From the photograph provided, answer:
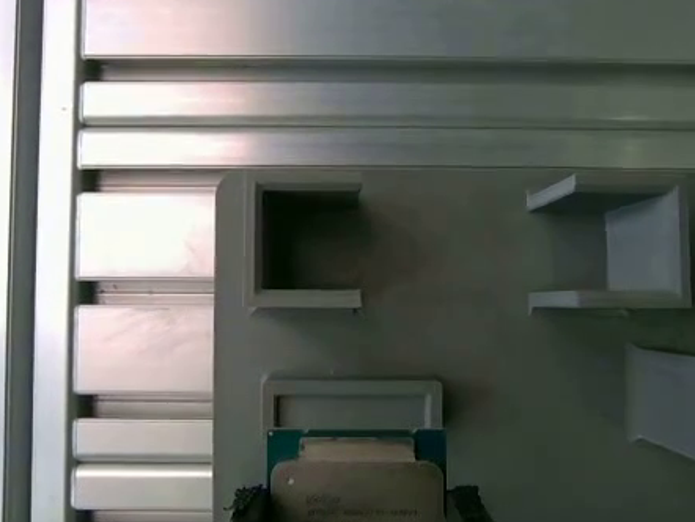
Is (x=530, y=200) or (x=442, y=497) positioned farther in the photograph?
(x=530, y=200)

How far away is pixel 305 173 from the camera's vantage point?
7.11 inches

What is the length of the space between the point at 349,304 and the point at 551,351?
8.2 centimetres

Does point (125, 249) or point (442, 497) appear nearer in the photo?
point (442, 497)

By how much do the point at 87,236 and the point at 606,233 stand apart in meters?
0.181

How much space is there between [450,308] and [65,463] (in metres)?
0.144

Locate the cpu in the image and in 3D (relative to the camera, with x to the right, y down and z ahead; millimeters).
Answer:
(356,516), at (2, 62, 150)

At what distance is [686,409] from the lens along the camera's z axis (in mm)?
188

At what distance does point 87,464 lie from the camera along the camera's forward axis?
21.4cm

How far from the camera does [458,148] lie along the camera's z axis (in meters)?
0.225

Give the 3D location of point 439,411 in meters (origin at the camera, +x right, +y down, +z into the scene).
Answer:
(0.029, 0.048, 0.200)

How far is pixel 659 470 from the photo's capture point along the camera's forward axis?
0.216 meters

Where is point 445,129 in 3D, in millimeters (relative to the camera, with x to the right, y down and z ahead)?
(35, -47, 225)

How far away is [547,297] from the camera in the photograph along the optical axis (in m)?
0.198

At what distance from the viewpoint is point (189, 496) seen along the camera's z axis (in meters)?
0.213

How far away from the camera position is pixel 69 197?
21.7 cm

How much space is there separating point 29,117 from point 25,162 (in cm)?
1.7
